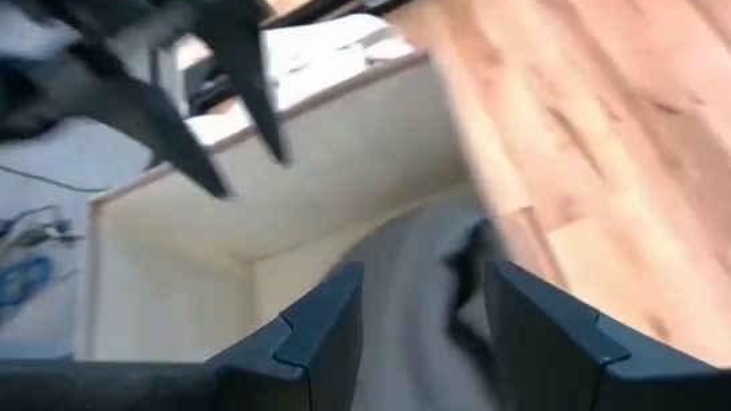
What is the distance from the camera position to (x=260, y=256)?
0.49 meters

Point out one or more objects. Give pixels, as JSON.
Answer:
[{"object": "towel", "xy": [418, 263]}]

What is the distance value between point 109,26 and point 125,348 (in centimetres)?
22.9

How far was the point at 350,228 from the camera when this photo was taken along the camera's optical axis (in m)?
0.47

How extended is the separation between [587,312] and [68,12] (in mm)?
213

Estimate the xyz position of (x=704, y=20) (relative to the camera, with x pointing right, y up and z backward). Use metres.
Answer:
(0.334, 0.182, -0.404)

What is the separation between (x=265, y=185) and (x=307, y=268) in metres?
0.13

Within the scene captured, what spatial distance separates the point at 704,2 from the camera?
0.41 metres

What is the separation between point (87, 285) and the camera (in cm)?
31.1

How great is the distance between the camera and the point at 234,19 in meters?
0.19

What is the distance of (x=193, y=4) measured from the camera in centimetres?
18.4

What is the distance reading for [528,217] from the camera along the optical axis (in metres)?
0.41

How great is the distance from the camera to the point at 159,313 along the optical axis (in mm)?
358

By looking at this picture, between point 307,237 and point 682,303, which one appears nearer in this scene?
point 682,303

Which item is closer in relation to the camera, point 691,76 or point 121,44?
point 121,44

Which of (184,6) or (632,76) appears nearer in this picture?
(184,6)

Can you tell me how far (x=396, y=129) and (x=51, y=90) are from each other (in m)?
0.23

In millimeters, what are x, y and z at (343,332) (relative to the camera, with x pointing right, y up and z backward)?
(-4, -23, -78)
